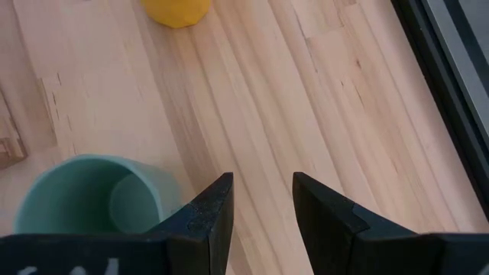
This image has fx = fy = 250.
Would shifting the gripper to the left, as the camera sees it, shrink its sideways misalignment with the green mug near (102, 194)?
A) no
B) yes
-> B)
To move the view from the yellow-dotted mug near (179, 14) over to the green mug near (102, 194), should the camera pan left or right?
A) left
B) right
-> A)
